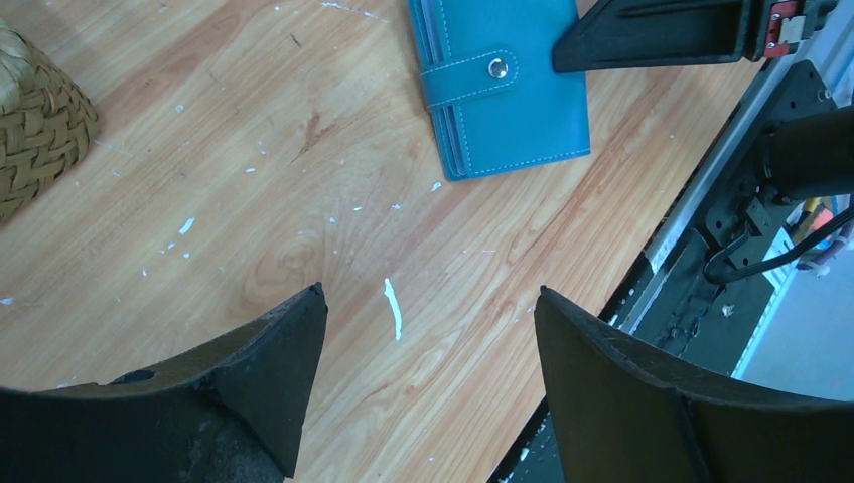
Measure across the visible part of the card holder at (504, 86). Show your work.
Physical size: about 8.1 cm
Edge pixels: (423, 92), (580, 72)
Size in the image = sqrt((580 - 423)^2 + (92 - 72)^2) = 158 px
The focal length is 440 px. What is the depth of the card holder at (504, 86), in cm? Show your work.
Distance = focal length * physical size / size in the image = 440 * 8.1 / 158 = 22.6 cm
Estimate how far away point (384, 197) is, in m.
0.23
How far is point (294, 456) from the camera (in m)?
0.12
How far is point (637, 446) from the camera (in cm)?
7.6
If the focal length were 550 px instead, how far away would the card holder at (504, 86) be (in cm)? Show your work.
Distance = focal length * physical size / size in the image = 550 * 8.1 / 158 = 28.2 cm
